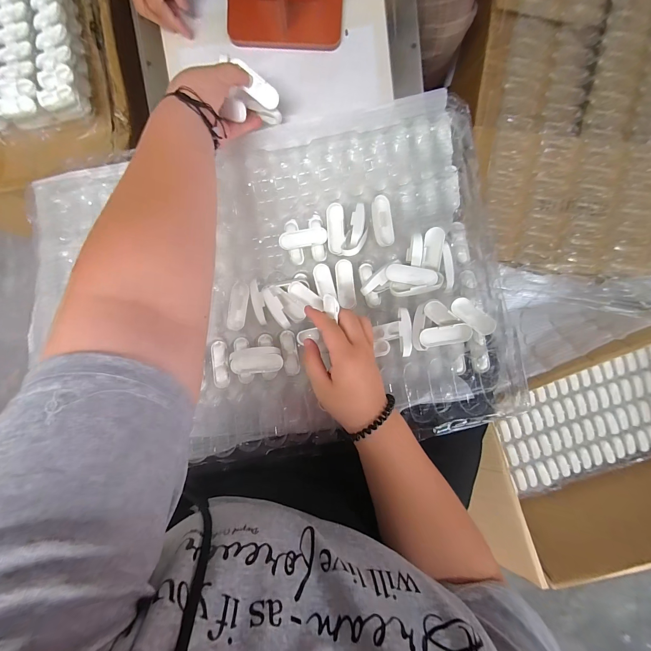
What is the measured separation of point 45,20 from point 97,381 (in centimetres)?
65.8

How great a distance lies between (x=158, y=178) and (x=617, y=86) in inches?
28.53

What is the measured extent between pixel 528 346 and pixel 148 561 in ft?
2.317

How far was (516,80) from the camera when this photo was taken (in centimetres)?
47.2

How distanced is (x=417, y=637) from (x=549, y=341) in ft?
2.033

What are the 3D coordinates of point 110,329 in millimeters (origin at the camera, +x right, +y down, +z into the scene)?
(-134, 3, 178)

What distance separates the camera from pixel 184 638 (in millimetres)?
146

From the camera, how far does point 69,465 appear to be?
0.451 ft

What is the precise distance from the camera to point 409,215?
15.82 inches

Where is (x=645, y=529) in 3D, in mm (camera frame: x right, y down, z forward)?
(1100, 702, 979)

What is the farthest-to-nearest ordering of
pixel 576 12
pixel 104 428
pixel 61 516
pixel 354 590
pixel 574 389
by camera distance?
pixel 574 389 > pixel 576 12 > pixel 354 590 > pixel 104 428 > pixel 61 516

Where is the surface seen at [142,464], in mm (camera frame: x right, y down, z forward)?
(-101, 77, 158)

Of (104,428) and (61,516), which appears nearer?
(61,516)

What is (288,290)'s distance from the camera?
1.270 ft

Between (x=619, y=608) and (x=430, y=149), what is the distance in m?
1.840

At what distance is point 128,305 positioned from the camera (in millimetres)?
187

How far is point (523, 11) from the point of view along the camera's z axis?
47.0cm

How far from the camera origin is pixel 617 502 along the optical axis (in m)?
1.030

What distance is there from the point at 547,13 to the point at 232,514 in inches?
32.92

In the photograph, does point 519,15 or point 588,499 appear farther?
point 588,499

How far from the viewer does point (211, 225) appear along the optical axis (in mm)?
290

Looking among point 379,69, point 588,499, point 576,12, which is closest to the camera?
point 379,69

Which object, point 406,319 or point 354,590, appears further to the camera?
point 406,319
